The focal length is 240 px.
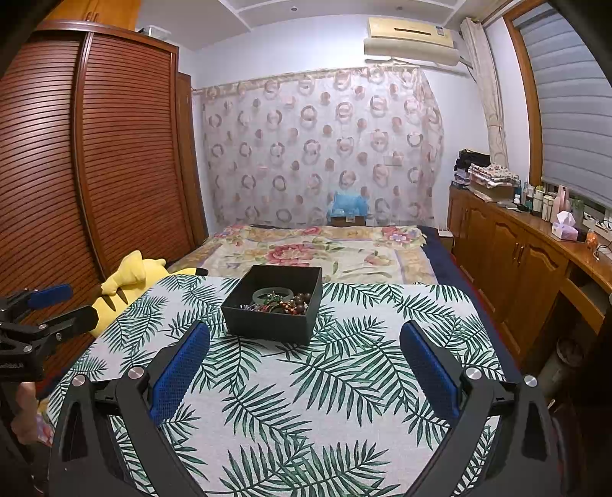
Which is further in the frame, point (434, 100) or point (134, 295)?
point (434, 100)

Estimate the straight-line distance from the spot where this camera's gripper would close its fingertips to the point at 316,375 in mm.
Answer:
178

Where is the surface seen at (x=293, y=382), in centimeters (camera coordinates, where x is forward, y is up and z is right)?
(26.1, -15.3, -1.4)

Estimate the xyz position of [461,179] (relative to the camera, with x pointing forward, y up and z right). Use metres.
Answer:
(1.651, 0.690, 1.378)

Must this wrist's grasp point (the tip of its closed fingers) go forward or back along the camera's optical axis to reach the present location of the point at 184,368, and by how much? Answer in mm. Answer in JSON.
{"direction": "back", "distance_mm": 48}

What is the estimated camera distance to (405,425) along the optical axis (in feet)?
0.616

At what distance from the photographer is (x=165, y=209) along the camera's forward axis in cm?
116.5

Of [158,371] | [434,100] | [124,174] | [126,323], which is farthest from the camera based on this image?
[434,100]

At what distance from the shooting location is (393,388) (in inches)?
9.26

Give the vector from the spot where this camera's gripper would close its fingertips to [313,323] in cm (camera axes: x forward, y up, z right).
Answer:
(20.8, -6.0, 1.2)

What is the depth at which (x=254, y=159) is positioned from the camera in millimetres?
2070

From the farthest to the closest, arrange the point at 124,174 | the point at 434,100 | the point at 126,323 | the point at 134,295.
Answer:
the point at 434,100
the point at 124,174
the point at 134,295
the point at 126,323

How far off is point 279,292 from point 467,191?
1.877 meters

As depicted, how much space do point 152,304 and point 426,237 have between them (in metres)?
1.403

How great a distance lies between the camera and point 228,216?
7.776ft

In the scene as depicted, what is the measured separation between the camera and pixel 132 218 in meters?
0.921

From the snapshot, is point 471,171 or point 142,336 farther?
point 471,171

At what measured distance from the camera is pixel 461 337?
0.922ft

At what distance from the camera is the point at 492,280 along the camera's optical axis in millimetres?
1189

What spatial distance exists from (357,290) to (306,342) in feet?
0.503

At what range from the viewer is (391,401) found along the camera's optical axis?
22.0 centimetres

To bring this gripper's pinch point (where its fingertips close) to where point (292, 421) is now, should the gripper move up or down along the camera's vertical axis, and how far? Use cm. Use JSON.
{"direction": "down", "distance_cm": 14.2}

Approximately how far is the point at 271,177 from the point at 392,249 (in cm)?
140.1

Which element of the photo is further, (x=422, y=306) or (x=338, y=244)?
(x=338, y=244)

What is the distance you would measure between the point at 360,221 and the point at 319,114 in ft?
3.375

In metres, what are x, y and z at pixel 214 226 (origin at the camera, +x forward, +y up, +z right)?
(2.454, 0.353, -0.995)

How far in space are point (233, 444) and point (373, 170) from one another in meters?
2.135
